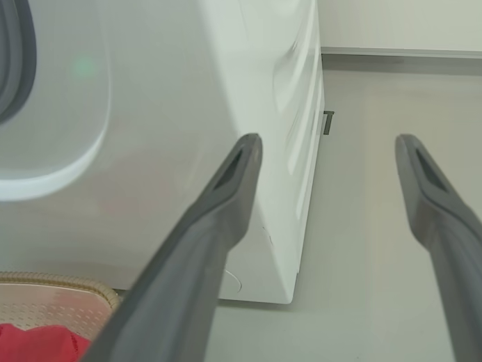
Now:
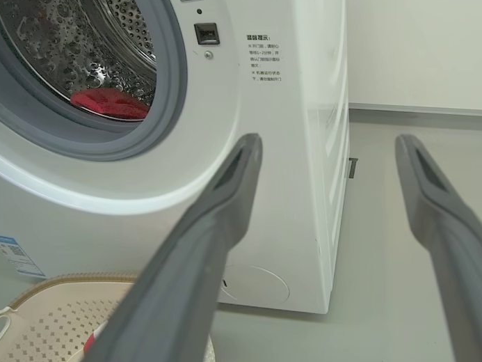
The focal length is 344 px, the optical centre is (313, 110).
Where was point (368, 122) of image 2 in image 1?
[346, 69]
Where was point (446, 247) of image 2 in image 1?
on the gripper
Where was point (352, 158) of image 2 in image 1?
[328, 111]
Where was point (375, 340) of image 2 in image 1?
[349, 332]
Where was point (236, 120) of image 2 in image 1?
[108, 62]
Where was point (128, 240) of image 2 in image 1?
[25, 229]
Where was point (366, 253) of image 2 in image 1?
[340, 223]
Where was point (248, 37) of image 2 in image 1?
out of view
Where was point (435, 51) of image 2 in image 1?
out of view
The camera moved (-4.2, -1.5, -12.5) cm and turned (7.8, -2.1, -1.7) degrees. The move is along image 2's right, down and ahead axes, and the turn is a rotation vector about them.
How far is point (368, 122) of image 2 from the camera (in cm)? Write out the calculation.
Same point in image 1: (346, 69)
Lens distortion: small
Corrected for the turn = (346, 69) rotated by (-7.8, 2.1, 1.7) degrees = (359, 117)
Shift in x = 359 - 368 = -9 px, too small to triangulate
Estimated depth ~ 100.8 cm
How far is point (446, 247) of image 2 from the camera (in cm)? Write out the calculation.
Same point in image 1: it moves with the camera, so can't triangulate
Estimated depth ~ 7.2 cm
